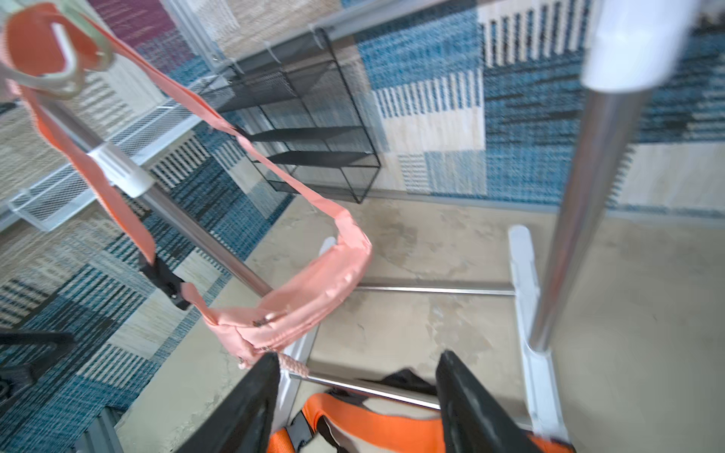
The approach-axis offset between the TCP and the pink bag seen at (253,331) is 15 centimetres.
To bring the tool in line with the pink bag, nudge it left.
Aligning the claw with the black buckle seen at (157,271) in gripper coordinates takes 19 centimetres to the left and 6 centimetres down.
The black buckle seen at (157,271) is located 24 centimetres from the end effector's fingertips.
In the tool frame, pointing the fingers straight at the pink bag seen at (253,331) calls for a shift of 12 centimetres to the left and 15 centimetres down.
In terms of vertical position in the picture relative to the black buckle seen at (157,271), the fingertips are further down.
